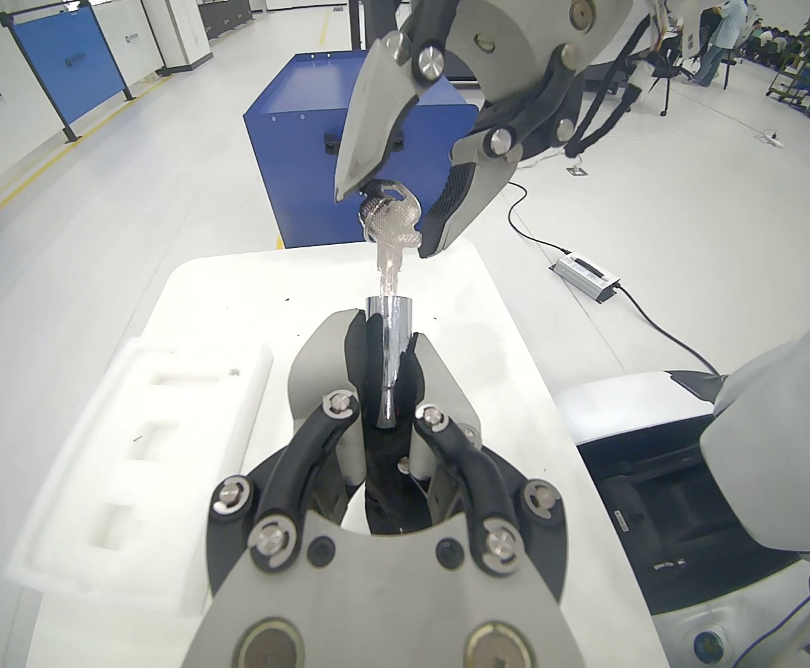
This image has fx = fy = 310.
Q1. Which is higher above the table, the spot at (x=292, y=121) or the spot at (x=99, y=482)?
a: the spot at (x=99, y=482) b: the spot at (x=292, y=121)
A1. b

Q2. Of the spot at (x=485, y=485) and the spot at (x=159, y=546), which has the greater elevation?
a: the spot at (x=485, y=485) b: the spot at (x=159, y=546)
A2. a

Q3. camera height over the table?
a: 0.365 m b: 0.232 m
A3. a

